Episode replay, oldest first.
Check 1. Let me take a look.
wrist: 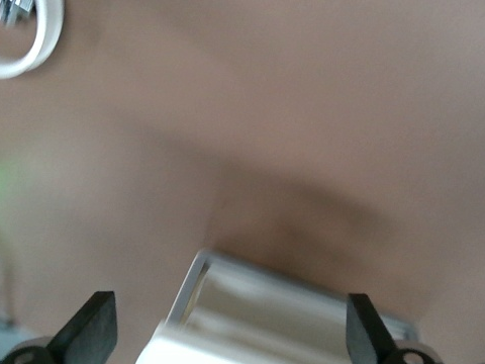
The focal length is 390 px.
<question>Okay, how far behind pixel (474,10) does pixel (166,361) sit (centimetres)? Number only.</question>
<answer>4.6</answer>
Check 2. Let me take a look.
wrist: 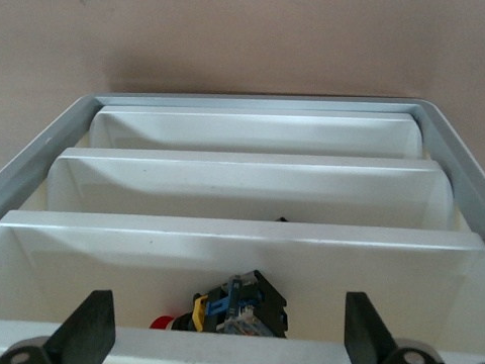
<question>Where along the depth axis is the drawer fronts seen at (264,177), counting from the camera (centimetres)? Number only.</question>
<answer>26.3</answer>
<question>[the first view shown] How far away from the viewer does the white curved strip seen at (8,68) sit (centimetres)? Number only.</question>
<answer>39.8</answer>
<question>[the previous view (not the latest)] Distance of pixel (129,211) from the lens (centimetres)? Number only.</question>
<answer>49.2</answer>
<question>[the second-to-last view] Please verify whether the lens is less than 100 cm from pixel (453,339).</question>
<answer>Yes.</answer>
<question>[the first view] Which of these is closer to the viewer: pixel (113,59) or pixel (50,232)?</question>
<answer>pixel (113,59)</answer>
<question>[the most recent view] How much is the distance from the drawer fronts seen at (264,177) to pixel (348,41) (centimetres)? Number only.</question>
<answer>12.1</answer>
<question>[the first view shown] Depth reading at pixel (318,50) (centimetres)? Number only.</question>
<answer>33.5</answer>
